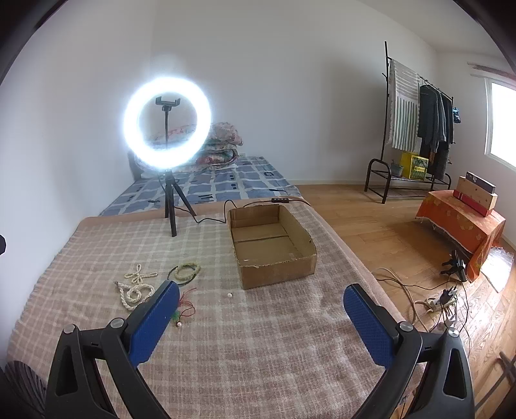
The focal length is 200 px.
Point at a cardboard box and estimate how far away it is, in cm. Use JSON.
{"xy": [274, 249], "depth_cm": 50.4}
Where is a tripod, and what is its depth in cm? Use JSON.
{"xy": [165, 105], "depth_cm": 42.6}
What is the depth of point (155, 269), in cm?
43.3
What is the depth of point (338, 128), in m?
1.74
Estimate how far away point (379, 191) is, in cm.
184.8
